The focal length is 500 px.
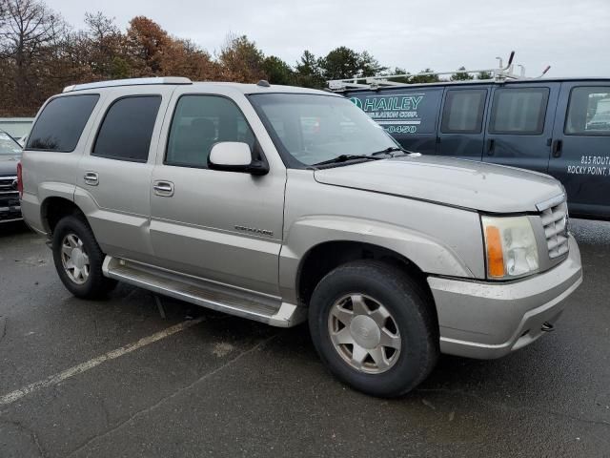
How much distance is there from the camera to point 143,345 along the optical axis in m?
3.73

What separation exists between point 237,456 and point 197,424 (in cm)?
37

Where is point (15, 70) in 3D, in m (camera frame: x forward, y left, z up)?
(28.06, 16.27, 8.93)

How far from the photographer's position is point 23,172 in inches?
194

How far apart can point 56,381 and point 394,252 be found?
2322mm

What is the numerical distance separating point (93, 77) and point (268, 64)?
2217 cm

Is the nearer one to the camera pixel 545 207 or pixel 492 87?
pixel 545 207

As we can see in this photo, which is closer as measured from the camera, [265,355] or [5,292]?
[265,355]

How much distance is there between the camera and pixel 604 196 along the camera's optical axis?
229 inches

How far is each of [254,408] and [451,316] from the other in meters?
1.25

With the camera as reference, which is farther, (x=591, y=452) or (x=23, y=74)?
(x=23, y=74)

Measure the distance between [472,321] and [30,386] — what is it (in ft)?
8.94

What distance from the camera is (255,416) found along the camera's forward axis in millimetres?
2826

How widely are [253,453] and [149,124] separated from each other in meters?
2.57

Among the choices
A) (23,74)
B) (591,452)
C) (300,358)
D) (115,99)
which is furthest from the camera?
(23,74)

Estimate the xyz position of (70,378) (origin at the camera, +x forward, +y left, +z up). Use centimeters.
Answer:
(327, 154, -98)

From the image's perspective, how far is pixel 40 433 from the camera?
270 centimetres

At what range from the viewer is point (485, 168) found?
11.4 feet

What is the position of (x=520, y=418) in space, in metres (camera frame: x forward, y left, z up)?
(2.77, -1.20, -1.05)

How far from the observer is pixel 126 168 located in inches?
155

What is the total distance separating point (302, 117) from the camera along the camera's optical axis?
366cm

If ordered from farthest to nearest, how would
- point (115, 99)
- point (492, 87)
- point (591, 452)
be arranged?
point (492, 87) > point (115, 99) > point (591, 452)

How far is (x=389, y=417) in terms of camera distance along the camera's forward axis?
2783 mm
